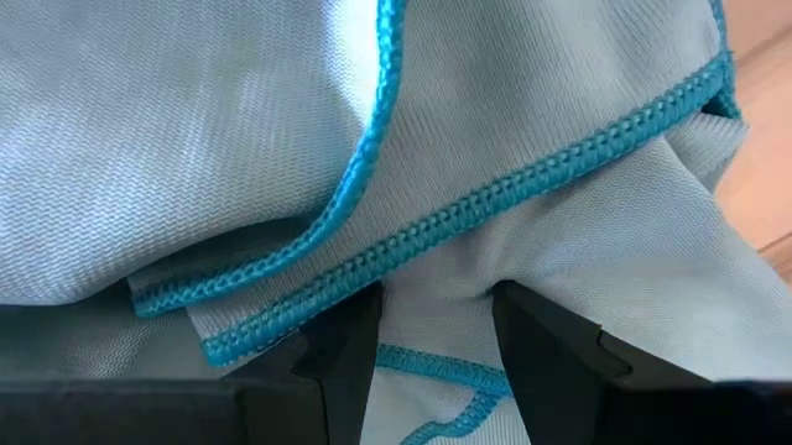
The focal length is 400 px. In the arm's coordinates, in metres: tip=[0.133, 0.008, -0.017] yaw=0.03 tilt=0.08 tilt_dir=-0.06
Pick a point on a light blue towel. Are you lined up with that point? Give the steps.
Light blue towel: at (432, 267)
Where the gripper would land: (436, 296)
Offset right in the picture ~ -0.003 m
Offset up in the picture ~ 0.015 m
Picture right, in the arm's axes = (cos(yaw), sin(yaw)) = (cos(0.03), sin(0.03)) = (1.000, 0.030)
Picture up, in the arm's axes = (-sin(yaw), cos(yaw)) = (-0.030, 1.000)
Move = offset right * picture right + offset up * picture up = -0.003 * (1.000, 0.030) + 0.015 * (-0.030, 1.000) = (-0.003, 0.015) m
New position = tip + move = (0.133, 0.008) + (-0.003, 0.015) = (0.130, 0.023) m
Length of the move = sqrt((-0.003)**2 + 0.015**2) = 0.015 m
Lined up (within 0.02 m)? 0.015 < 0.02, so yes
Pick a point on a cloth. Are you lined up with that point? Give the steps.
Cloth: at (436, 297)
Where the gripper would land: (436, 296)
Offset right in the picture ~ -0.002 m
Offset up in the picture ~ 0.006 m
Picture right, in the arm's axes = (cos(yaw), sin(yaw)) = (cos(0.03), sin(0.03)) = (1.000, 0.030)
Picture up, in the arm's axes = (-sin(yaw), cos(yaw)) = (-0.030, 1.000)
Move = offset right * picture right + offset up * picture up = -0.002 * (1.000, 0.030) + 0.006 * (-0.030, 1.000) = (-0.002, 0.006) m
New position = tip + move = (0.133, 0.008) + (-0.002, 0.006) = (0.131, 0.014) m
Length of the move = sqrt((-0.002)**2 + 0.006**2) = 0.006 m
Lined up (within 0.02 m)? 0.006 < 0.02, so yes
